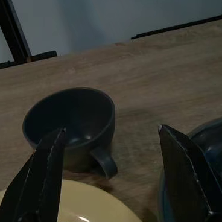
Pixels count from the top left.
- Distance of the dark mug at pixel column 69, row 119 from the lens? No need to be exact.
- Roughly 28 centimetres from the viewpoint.
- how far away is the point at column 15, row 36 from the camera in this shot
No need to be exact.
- The camera is 84 centimetres from the point at column 15, row 36.
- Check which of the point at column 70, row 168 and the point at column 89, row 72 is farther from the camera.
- Looks like the point at column 89, row 72.
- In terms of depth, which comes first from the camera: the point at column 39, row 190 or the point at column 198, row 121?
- The point at column 39, row 190, it seems.
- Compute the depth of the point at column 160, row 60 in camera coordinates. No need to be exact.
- 43 centimetres.
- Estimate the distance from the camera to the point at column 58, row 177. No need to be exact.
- Maybe 9 centimetres.
